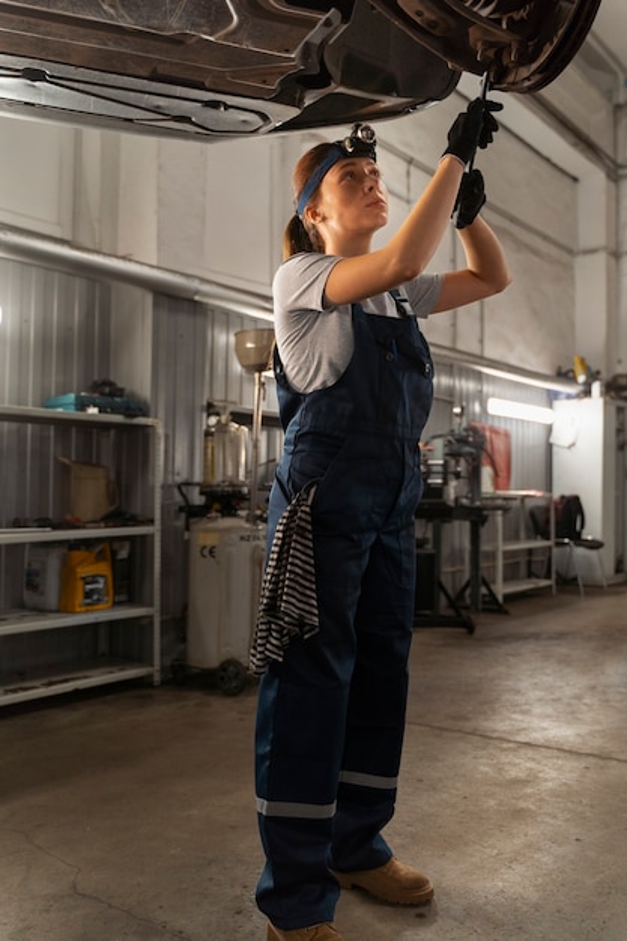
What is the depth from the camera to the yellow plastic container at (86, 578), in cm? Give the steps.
Edge pixels: (86, 546), (86, 612)
Actual size across the view ≈ 31.4 cm
Apparent size = 612 - 546 = 66 px
Focal length ≈ 830 px
Depth = focal length × actual size / apparent size = 830 × 31.4 / 66 = 394.9 cm
